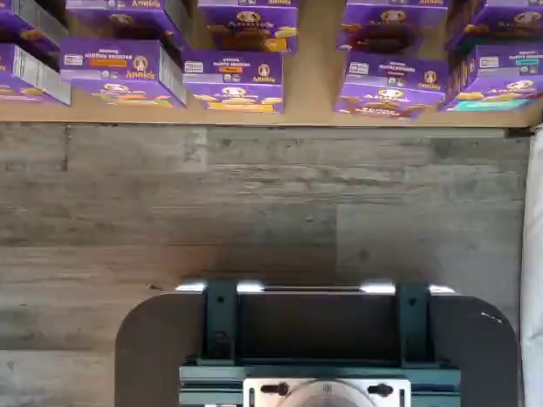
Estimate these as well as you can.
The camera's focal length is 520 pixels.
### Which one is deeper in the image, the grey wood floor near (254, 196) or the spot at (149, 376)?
The grey wood floor near (254, 196)

